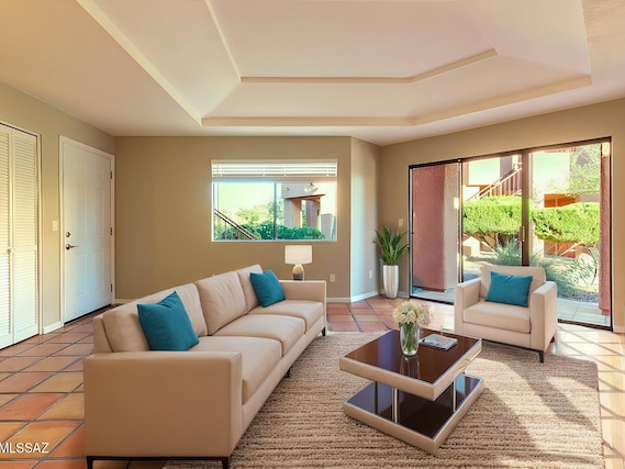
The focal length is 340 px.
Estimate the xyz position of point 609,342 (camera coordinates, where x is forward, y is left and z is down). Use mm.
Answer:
(3588, -3106, 1129)

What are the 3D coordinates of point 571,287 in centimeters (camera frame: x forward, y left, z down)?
(443, -336, 68)

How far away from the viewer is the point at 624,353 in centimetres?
326

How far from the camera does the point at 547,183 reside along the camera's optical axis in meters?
4.51

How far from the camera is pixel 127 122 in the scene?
4.53m

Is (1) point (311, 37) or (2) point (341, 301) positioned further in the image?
(2) point (341, 301)

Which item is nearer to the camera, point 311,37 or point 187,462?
point 187,462

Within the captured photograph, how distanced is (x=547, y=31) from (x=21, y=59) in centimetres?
442

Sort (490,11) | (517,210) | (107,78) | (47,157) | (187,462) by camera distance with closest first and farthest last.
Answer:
(187,462) < (490,11) < (107,78) < (47,157) < (517,210)

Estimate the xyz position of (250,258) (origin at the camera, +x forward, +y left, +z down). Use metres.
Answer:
(5.29, 0.97, 0.38)

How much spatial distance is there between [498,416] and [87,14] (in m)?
3.82

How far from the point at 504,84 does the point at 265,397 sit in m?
4.00

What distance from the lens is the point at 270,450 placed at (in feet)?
6.06

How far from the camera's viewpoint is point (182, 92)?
12.7 feet

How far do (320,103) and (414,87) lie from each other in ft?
3.81

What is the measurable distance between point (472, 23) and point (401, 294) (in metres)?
4.11

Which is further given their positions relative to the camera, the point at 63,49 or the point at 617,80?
the point at 617,80

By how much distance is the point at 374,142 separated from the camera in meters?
5.77

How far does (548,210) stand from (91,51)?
17.7 ft

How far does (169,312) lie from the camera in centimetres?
203

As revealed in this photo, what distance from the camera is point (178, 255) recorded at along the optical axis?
206 inches

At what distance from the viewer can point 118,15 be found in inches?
97.5

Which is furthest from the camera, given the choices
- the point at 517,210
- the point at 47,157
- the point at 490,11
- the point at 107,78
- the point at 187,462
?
the point at 517,210
